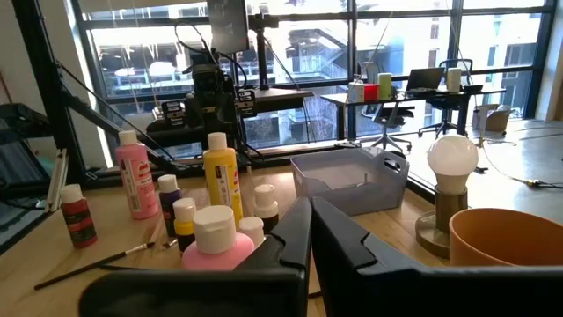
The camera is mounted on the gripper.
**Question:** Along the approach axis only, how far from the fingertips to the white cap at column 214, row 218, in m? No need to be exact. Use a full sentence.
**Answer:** Moving straight along its axis, the tool tip reaches the level of the white cap at column 214, row 218 after 0.06m.

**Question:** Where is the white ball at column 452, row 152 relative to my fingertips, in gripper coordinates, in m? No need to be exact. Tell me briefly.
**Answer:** Move 0.19m right, 0.06m down and 0.24m forward.

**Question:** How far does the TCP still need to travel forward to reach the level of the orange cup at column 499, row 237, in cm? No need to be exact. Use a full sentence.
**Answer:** Only counting the approach direction, the orange cup at column 499, row 237 is forward of the fingertip plane by 12cm.

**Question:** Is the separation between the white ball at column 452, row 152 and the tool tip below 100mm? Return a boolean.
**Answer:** False

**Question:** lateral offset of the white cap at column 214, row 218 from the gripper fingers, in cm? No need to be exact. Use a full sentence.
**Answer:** The side-to-side move that centers the gripper on the white cap at column 214, row 218 is 6cm left.

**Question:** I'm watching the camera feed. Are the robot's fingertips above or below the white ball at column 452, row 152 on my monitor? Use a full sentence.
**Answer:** The robot's fingertips appear below the white ball at column 452, row 152 in the picture.

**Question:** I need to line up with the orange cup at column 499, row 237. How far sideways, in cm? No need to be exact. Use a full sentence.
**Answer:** In the left-right direction, the orange cup at column 499, row 237 is displaced from the claw by 18cm right.

